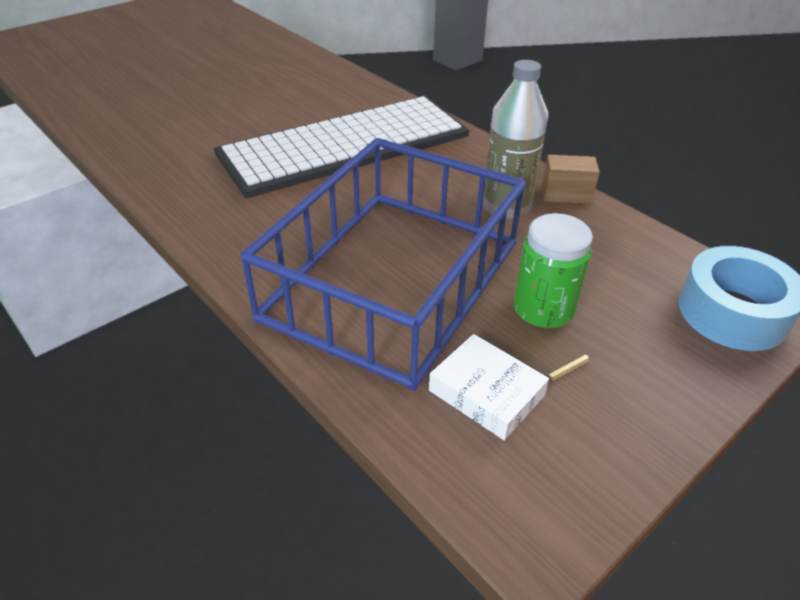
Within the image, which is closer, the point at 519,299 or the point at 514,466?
the point at 514,466

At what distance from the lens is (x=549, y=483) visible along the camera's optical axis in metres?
0.567

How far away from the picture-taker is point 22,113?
163.7 centimetres

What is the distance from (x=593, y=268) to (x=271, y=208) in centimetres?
41.6

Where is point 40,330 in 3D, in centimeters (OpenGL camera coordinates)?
(-84.9, -7.2, -154.8)

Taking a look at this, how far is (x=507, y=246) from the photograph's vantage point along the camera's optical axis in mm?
790

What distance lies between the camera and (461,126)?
39.50 inches

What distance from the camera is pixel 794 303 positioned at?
669mm

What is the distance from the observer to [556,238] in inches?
25.32

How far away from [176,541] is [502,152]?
953 millimetres

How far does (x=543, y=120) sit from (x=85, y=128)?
0.700m

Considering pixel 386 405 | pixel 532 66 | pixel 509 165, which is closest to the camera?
pixel 386 405

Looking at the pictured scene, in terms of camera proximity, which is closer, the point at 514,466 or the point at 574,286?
the point at 514,466

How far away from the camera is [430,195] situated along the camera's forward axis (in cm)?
88.9

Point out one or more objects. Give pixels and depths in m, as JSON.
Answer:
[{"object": "keyboard", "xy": [334, 144], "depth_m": 0.953}, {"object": "block", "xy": [570, 179], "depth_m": 0.855}]

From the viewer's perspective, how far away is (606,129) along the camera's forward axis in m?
2.446

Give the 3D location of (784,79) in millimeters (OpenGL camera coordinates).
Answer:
(1634, 937, -2787)

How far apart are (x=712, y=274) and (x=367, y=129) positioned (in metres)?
0.526
